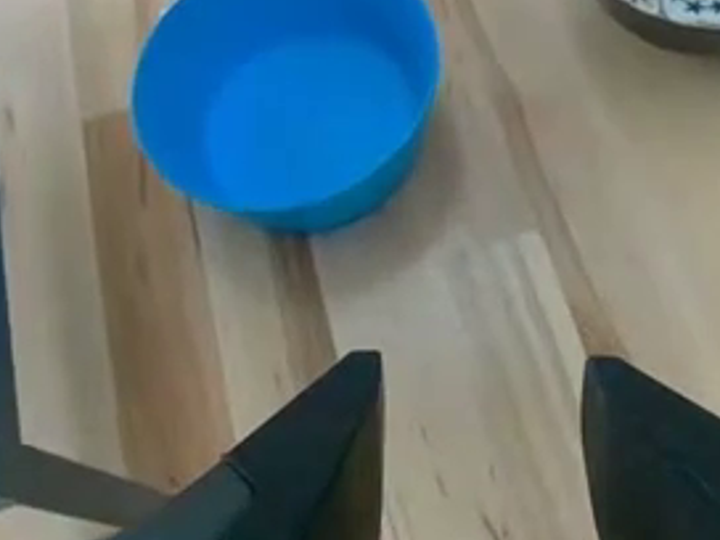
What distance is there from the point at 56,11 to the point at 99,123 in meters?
0.078

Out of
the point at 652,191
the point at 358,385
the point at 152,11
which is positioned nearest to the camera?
the point at 358,385

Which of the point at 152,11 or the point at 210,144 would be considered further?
the point at 152,11

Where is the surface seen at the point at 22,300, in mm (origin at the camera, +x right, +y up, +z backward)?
(-144, -13, -377)

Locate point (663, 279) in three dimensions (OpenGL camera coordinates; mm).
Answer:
(116, -4, -321)

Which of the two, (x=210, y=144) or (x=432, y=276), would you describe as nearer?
(x=432, y=276)

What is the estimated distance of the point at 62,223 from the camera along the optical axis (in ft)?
1.275

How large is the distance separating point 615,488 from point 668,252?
25.2 cm

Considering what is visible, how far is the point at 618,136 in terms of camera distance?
34.9cm

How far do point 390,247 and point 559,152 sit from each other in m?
0.081

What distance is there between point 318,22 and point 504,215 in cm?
12.2

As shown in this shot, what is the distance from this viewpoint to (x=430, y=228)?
1.149ft

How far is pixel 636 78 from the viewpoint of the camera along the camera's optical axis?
0.358 metres

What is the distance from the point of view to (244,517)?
0.065 metres

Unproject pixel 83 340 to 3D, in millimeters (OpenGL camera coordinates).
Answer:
(-114, -29, -363)

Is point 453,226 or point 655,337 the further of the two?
point 453,226

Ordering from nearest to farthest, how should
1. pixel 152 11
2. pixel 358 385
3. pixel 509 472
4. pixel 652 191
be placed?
pixel 358 385
pixel 509 472
pixel 652 191
pixel 152 11

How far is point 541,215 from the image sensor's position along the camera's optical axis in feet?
1.122

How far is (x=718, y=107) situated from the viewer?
13.56 inches

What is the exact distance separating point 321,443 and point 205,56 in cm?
32.4

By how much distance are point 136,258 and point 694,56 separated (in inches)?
10.01

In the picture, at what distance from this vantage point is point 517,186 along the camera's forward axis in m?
0.349

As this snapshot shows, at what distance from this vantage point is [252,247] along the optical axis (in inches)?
14.33
